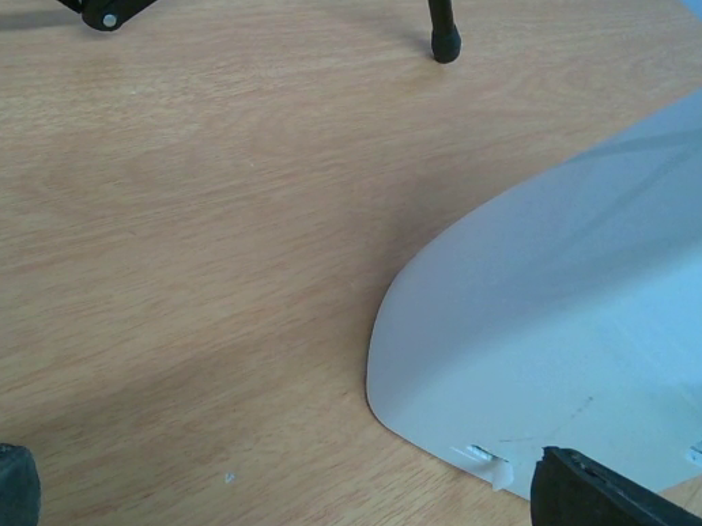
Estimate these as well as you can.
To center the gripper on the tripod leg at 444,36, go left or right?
right

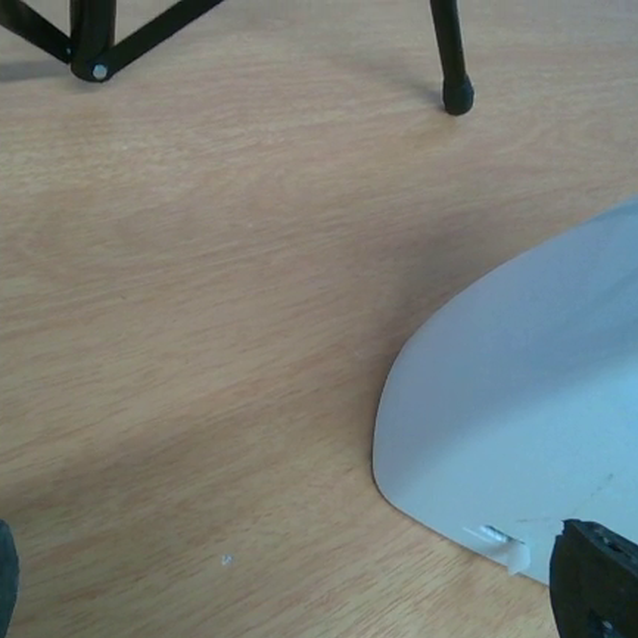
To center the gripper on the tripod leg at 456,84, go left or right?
right

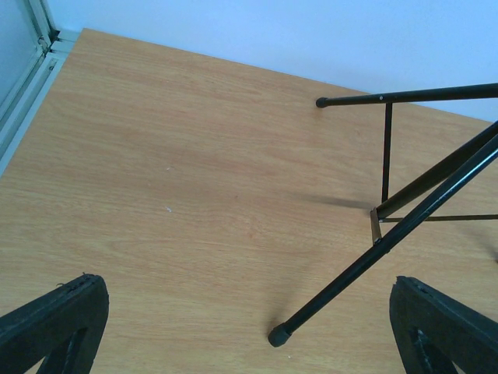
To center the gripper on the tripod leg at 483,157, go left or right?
right

